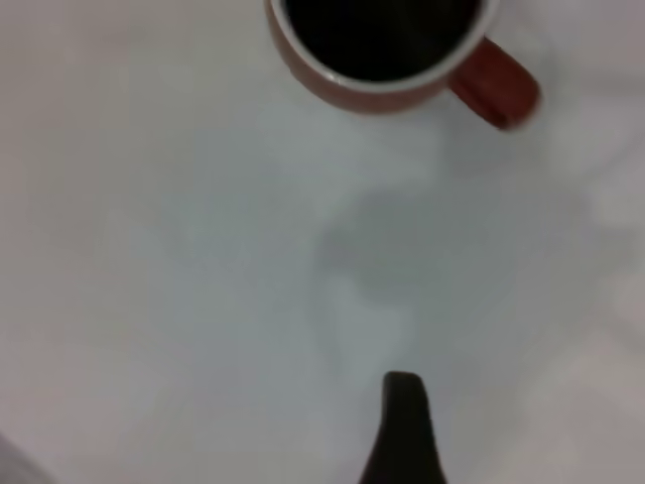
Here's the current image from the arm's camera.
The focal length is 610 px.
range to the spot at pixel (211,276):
33.4 centimetres.
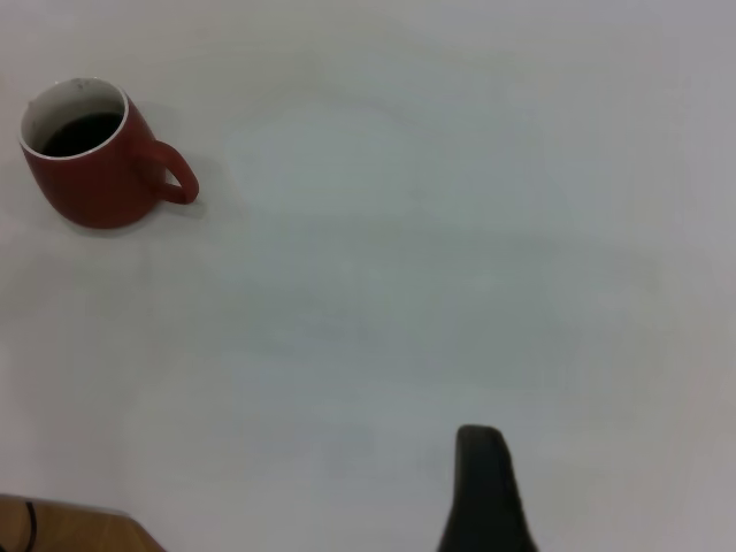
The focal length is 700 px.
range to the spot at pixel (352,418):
49.7 centimetres.
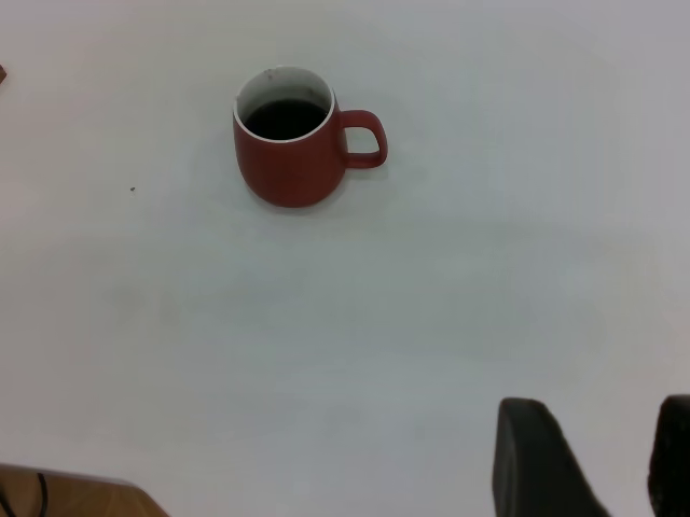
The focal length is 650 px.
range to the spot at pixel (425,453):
47.3 centimetres.
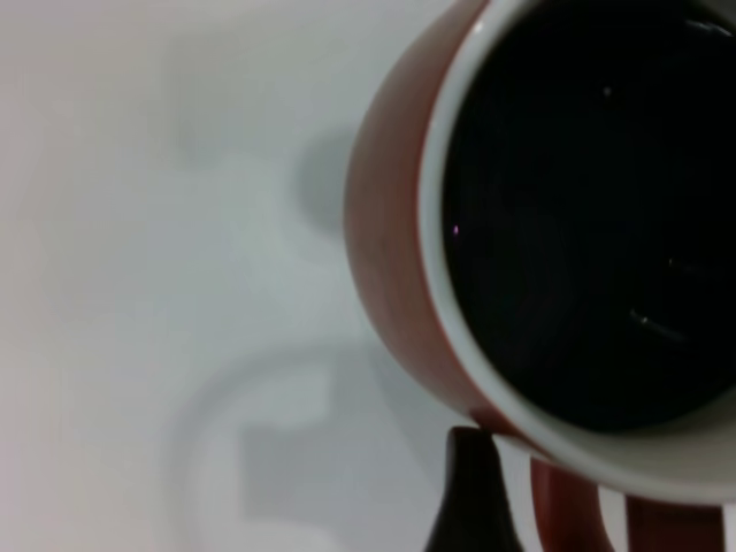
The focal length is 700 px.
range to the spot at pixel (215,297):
19.4 centimetres.
